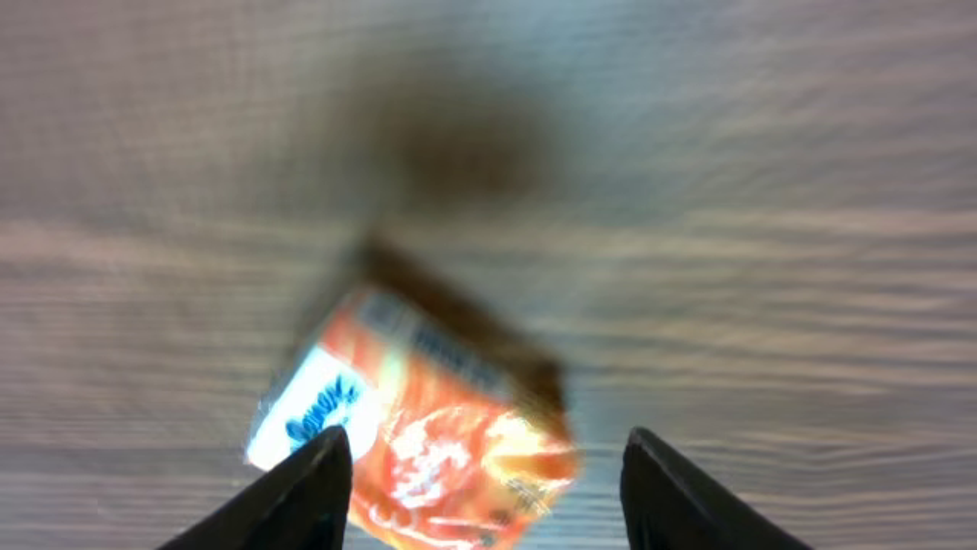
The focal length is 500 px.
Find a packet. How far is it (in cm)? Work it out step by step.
Pixel: (463, 451)
Edge pixels: (301, 363), (532, 521)
Apparent size = sqrt((532 - 301)^2 + (521 - 363)^2) = 280 px
True size ≈ 7.2 cm
Distance from the camera = focal length * true size / apparent size = 500 * 7.2 / 280 = 12.9 cm
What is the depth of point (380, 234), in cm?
13.3
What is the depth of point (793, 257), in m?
0.134
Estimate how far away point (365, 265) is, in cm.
13.5
